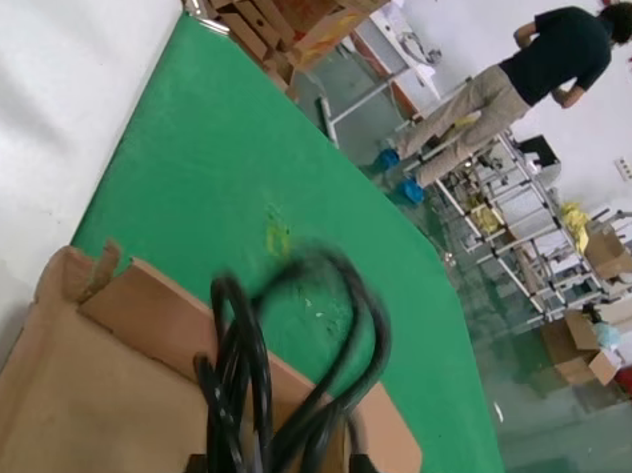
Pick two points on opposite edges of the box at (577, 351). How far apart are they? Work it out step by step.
Actual size ≈ 59.6 cm
Edges: (557, 321), (595, 379)
Size in the image = √((595 − 557)² + (379 − 321)²) = 69 px
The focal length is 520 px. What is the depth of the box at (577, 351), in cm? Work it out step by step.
Depth = focal length × actual size / size in the image = 520 × 59.6 / 69 = 449.2 cm
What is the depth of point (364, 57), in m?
5.108
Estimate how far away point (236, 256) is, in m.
0.439
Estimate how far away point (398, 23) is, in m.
2.845
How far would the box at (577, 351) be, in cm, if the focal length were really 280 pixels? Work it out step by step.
Depth = focal length × actual size / size in the image = 280 × 59.6 / 69 = 241.9 cm
